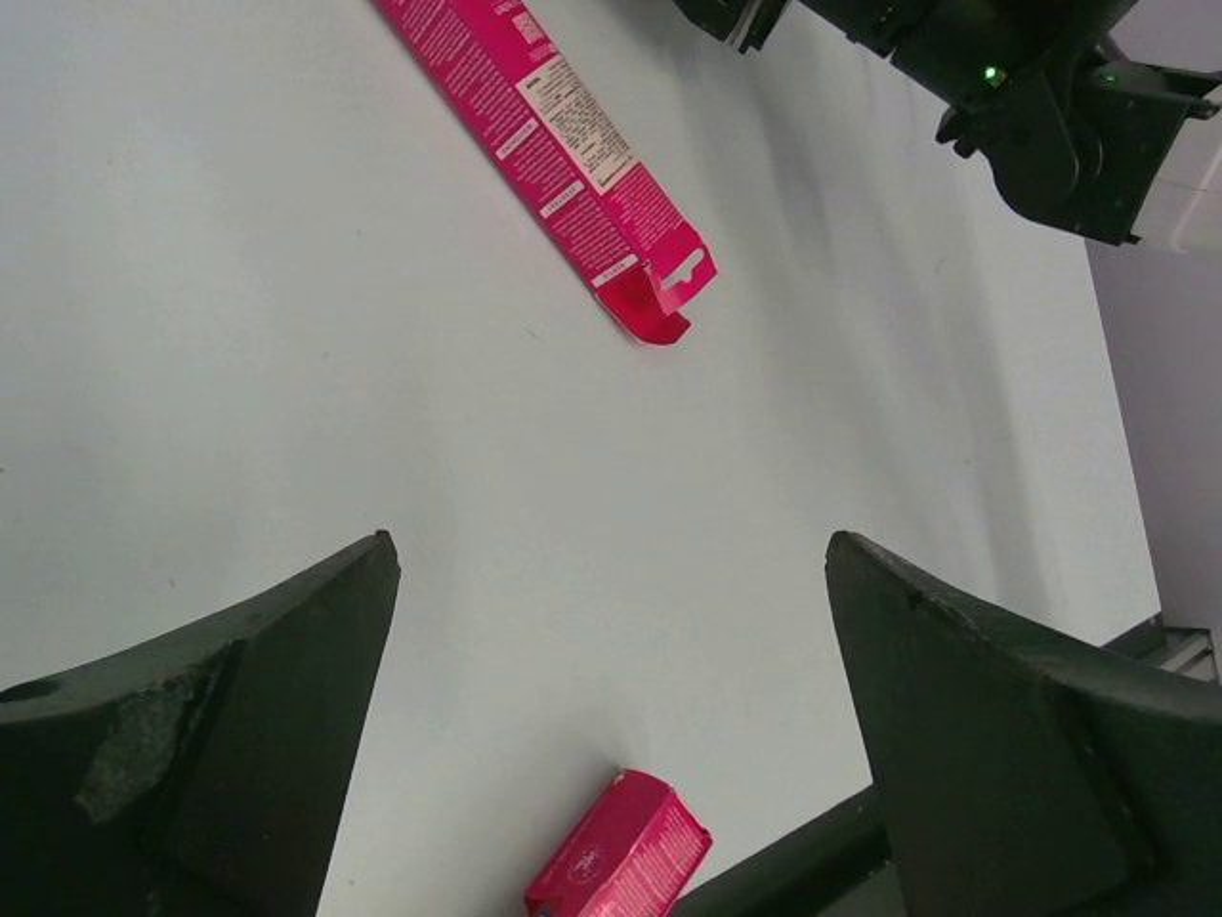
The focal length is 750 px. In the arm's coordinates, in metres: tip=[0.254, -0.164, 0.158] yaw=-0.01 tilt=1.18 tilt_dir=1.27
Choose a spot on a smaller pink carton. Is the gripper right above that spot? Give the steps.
Smaller pink carton: pixel (625, 864)
Spot straight below the gripper: (377, 585)
Error right in the image ≈ 0.088 m
Error up in the image ≈ -0.103 m
Image right, in the arm's axes = (cos(yaw), sin(yaw)) = (cos(-0.01), sin(-0.01)) = (1.000, -0.010)
Image up, in the arm's axes = (-sin(yaw), cos(yaw)) = (0.010, 1.000)
Move = error right × image right + error up × image up = 0.088 × (1.000, -0.010) + (-0.103) × (0.010, 1.000) = (0.087, -0.104) m
Target = tip + move = (0.254, -0.164) + (0.087, -0.104) = (0.341, -0.268) m
Length of the move = √(0.087² + (-0.104)²) = 0.136 m
Lined up (within 0.02 m)? 0.136 ≥ 0.02, so no
